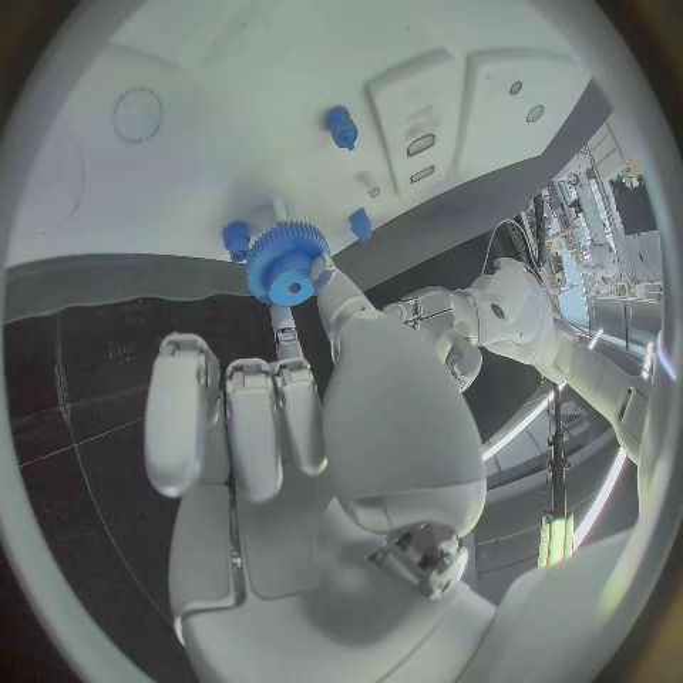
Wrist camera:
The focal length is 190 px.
Query: Is point (407, 167) more remote from the camera than point (189, 296)?
A: No
B: Yes
Result: A
Query: I need the actual distance from point (236, 272) to point (403, 171), not the on-screen one.
A: 30.1 centimetres
B: 19.5 centimetres
Result: B
Query: Given point (236, 272) and point (494, 431), return the one closer to the camera.
A: point (494, 431)
B: point (236, 272)
Result: B
Query: For my depth test, please say which of point (403, 171) and point (380, 148) is the farther object.
A: point (380, 148)
B: point (403, 171)
Result: B
